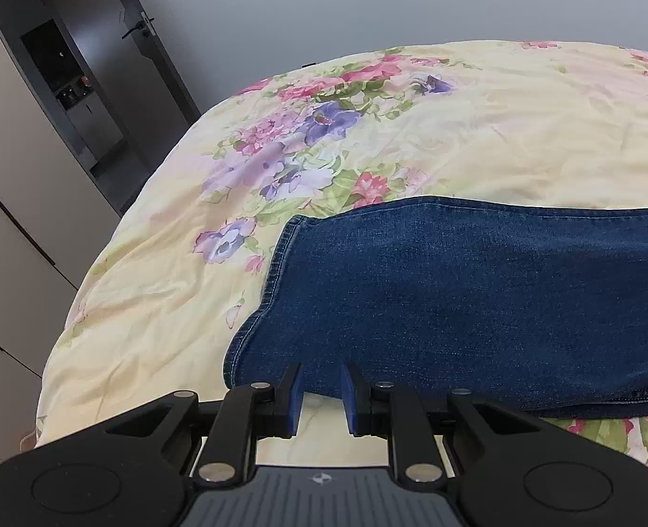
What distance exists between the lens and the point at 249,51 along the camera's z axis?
5.534 feet

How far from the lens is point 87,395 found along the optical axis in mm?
243

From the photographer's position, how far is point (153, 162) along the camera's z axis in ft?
7.309

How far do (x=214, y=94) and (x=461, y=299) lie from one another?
2193 mm

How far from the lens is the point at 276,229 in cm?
35.0

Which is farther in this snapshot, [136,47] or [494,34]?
[136,47]

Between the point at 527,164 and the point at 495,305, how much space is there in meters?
0.182

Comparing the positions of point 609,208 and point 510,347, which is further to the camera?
point 609,208

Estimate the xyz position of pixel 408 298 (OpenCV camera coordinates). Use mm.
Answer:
(59, 24, 239)

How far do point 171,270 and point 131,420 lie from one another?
0.299 metres

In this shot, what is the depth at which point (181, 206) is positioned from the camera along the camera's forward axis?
41.6 centimetres

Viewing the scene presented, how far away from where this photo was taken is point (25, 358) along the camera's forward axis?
952 millimetres

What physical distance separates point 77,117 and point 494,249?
4.384 metres

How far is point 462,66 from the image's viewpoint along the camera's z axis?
52.9 cm

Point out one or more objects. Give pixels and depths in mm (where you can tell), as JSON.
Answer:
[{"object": "yellow floral bedspread", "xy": [508, 127], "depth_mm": 357}, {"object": "leg hems", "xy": [273, 276], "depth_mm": 278}, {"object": "dark doorway", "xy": [84, 85]}]

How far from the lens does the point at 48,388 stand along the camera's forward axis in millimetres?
254

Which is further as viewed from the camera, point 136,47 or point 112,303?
point 136,47

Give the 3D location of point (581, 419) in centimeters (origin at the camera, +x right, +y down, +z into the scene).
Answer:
(15.2, 8.8, 14.9)
